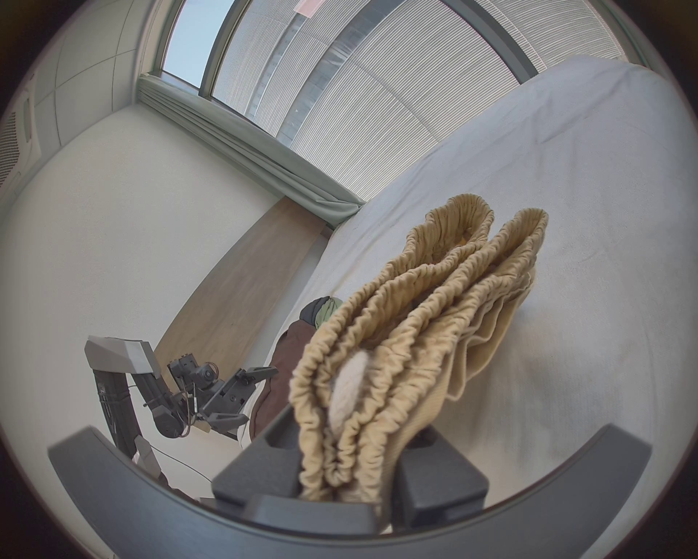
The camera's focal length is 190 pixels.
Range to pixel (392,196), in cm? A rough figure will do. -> 83cm
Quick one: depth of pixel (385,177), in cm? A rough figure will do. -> 115cm
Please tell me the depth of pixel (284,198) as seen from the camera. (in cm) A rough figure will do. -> 132cm
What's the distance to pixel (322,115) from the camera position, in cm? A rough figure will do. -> 94cm
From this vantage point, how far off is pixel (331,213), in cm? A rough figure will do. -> 128cm
